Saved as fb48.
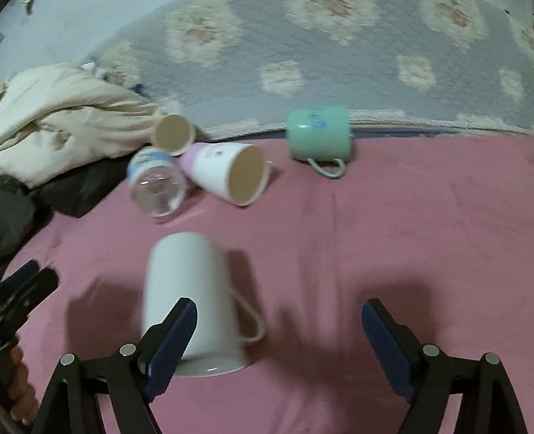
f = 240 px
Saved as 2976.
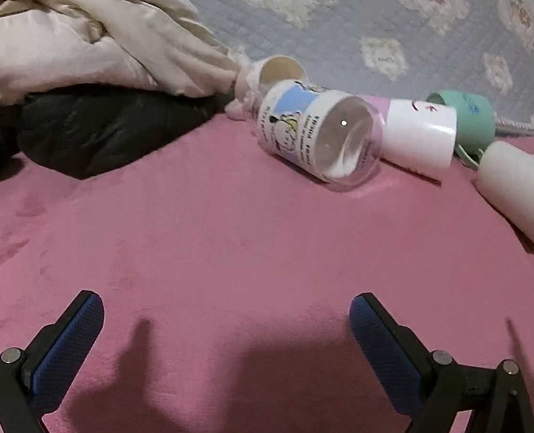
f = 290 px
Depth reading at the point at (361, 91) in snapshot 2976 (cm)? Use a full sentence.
From where the picture was taken, the point at (361, 91) in snapshot 2976 is about 45.2 centimeters away.
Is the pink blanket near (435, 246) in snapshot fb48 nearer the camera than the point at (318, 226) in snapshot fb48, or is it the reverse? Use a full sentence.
Of the pink blanket near (435, 246) in snapshot fb48 and the point at (318, 226) in snapshot fb48, the lower depth value goes to the pink blanket near (435, 246) in snapshot fb48.
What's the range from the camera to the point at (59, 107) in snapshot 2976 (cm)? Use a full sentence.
The scene depth at the point at (59, 107) in snapshot 2976 is 22.8 centimeters.
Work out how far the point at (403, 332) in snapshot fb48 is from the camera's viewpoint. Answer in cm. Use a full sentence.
The distance from the camera to the point at (403, 332) in snapshot fb48 is 7.5 centimeters.
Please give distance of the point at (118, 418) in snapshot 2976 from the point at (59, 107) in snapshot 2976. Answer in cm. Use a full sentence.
From the point at (118, 418) in snapshot 2976 to the point at (59, 107) in snapshot 2976 it is 28.5 centimeters.
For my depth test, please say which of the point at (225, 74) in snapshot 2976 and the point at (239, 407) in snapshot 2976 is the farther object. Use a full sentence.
Of the point at (225, 74) in snapshot 2976 and the point at (239, 407) in snapshot 2976, the more distant from the viewpoint is the point at (225, 74) in snapshot 2976.
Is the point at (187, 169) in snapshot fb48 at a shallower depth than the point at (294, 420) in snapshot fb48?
no
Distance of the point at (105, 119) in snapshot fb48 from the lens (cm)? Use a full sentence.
The range from the camera to the point at (105, 119) in snapshot fb48 is 36.7 centimeters.
